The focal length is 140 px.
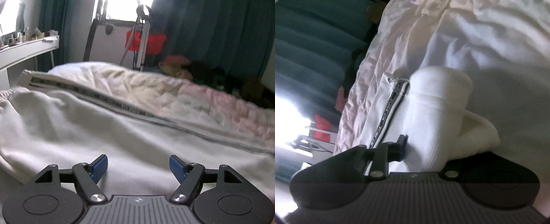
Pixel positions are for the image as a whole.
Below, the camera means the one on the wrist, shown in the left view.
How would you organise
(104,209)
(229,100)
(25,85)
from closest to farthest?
1. (104,209)
2. (25,85)
3. (229,100)

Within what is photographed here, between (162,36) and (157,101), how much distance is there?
3.064ft

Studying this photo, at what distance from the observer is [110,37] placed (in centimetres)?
150.9

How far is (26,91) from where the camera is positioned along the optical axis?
0.247 meters

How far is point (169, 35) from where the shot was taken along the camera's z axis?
132.9 cm

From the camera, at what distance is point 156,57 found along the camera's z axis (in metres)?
1.434

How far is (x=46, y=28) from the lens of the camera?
134.2 cm

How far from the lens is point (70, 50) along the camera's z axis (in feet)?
5.300

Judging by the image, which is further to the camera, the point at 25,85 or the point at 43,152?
the point at 25,85

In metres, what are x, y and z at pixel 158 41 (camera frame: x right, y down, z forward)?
(0.176, -0.622, 1.101)

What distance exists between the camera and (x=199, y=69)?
3.891 feet

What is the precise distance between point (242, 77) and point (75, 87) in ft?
6.125

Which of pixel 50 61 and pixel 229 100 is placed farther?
pixel 50 61

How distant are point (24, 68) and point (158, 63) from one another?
1.600 metres

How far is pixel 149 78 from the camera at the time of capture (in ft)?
1.755

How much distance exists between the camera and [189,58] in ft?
4.646

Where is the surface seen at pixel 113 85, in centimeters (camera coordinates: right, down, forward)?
(-7.7, -8.7, 44.2)

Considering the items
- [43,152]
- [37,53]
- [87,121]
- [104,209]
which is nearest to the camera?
[104,209]

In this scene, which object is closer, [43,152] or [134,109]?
[43,152]

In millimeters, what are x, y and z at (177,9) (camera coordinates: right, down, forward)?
(421, -1122, 1160)

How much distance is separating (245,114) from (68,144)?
0.685 meters

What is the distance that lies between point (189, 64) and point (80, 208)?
56.09 inches

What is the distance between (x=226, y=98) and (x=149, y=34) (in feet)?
2.905
